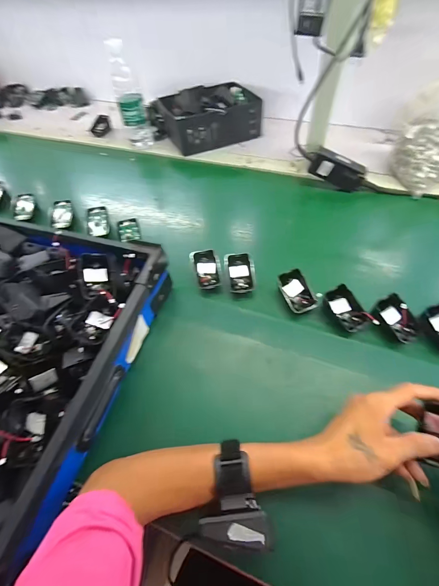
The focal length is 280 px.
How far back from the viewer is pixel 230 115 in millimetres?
702

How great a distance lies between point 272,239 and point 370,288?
1.012 feet

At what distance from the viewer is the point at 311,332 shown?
0.446 m

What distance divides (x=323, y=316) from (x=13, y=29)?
5.118ft

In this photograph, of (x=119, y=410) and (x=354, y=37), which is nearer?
(x=119, y=410)

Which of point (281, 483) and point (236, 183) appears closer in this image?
point (281, 483)

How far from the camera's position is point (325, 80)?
20.12 inches

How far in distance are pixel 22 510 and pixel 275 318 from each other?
1.253ft

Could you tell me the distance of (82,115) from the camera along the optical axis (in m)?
0.945

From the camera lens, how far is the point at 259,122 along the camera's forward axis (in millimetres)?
746

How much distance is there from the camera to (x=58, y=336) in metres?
0.374

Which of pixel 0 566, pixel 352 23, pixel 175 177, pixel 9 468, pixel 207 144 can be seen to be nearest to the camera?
pixel 0 566

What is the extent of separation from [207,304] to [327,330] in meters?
0.200

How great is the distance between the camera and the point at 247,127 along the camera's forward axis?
0.737m

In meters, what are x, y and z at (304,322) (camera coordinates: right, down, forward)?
(0.140, 0.049, 0.456)

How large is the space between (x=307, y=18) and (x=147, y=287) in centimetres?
49.6

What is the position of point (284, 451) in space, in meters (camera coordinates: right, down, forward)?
(0.068, 0.165, 0.290)

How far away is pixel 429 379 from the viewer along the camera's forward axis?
1.331 ft

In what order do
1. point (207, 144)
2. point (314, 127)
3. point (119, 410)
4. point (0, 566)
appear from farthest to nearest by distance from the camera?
point (207, 144) → point (314, 127) → point (119, 410) → point (0, 566)

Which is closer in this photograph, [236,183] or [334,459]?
[334,459]

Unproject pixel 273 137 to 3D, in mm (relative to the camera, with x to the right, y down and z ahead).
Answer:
(150, -433, 775)

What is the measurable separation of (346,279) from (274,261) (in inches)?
8.22

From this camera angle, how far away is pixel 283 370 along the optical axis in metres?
0.401
